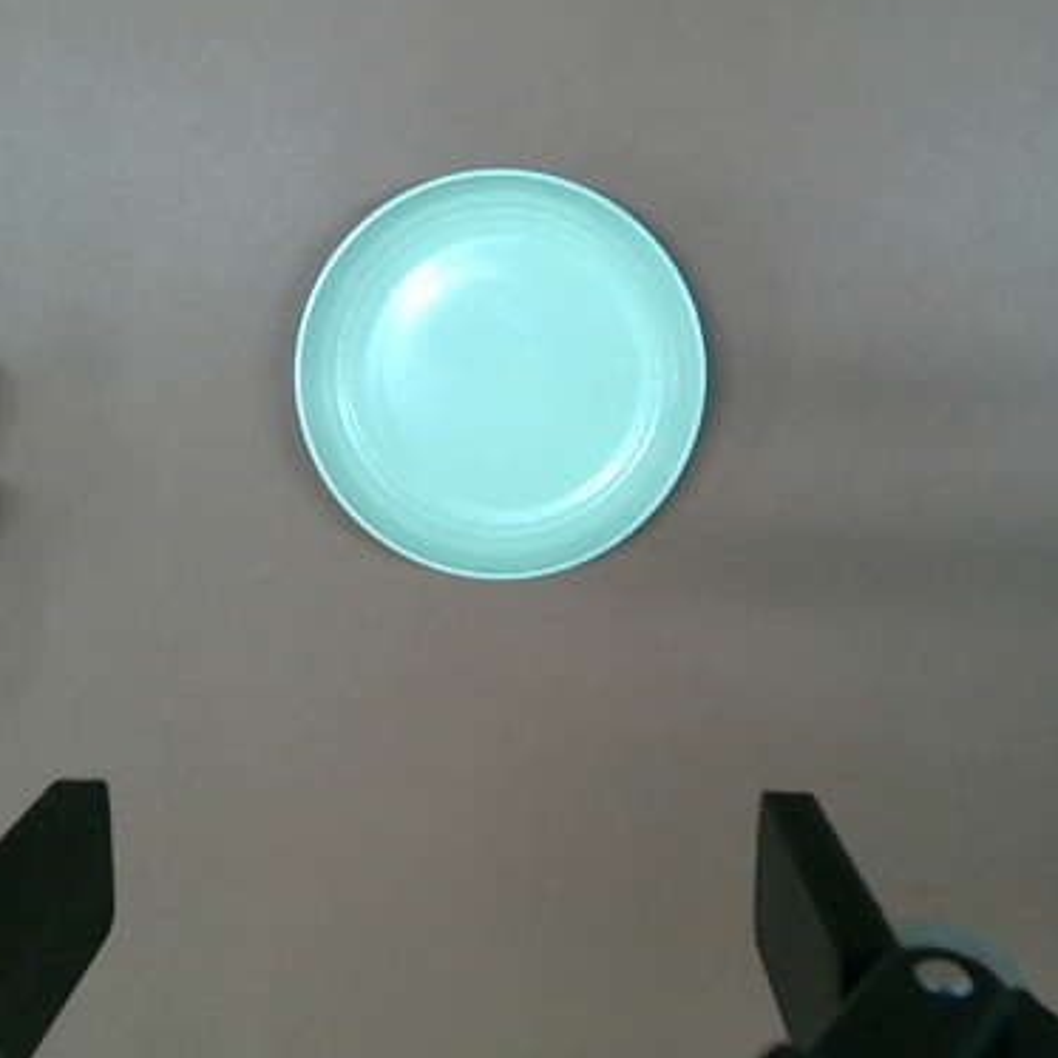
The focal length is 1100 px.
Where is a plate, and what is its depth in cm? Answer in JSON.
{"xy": [500, 353], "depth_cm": 55.0}
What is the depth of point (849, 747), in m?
0.59
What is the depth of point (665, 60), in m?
0.53
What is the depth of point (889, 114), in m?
0.54
